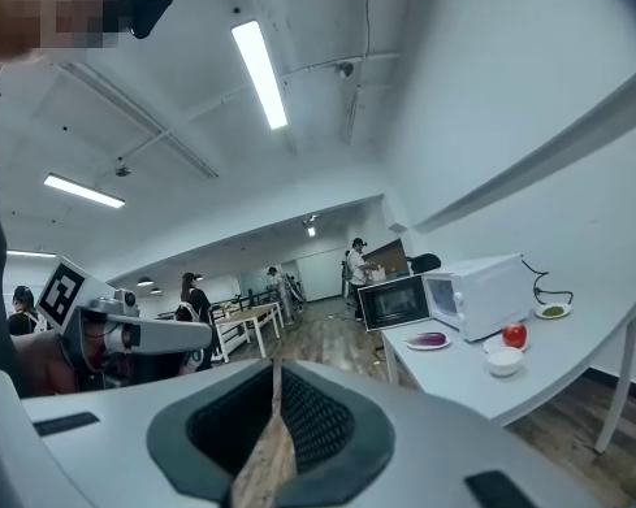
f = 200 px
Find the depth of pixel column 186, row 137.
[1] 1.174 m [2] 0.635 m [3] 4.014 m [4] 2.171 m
[4] 2.171 m
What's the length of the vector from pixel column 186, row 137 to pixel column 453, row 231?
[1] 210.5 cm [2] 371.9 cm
[2] 371.9 cm
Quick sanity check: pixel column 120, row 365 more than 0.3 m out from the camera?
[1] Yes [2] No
[2] No
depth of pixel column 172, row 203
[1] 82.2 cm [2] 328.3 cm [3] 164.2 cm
[2] 328.3 cm
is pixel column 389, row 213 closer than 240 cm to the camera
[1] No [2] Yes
[1] No
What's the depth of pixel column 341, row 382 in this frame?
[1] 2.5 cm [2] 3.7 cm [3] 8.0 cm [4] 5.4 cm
[3] 8.0 cm
